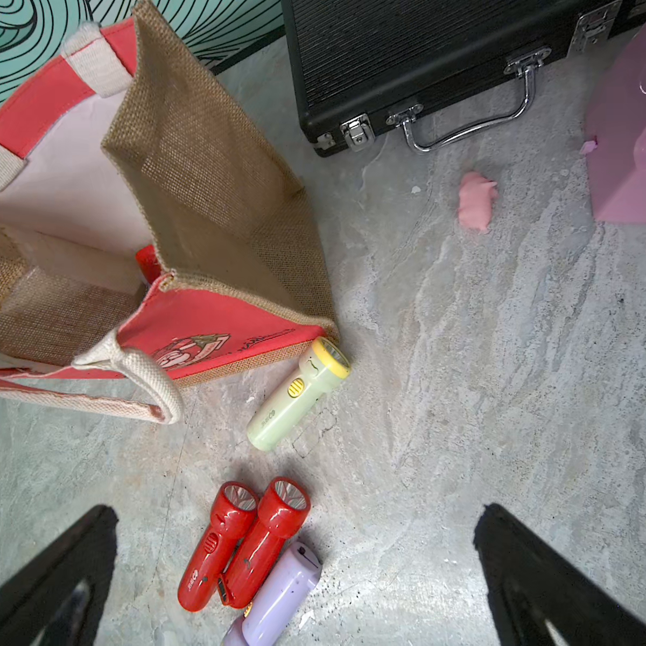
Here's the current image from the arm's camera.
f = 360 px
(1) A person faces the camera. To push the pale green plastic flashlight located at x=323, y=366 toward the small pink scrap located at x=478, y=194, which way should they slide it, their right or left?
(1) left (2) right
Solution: (1) left
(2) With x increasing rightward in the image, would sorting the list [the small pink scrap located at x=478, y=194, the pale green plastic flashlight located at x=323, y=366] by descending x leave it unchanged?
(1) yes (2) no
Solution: (1) yes
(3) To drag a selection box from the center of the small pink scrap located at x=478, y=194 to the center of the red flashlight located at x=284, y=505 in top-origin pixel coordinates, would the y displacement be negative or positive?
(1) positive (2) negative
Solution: (1) positive
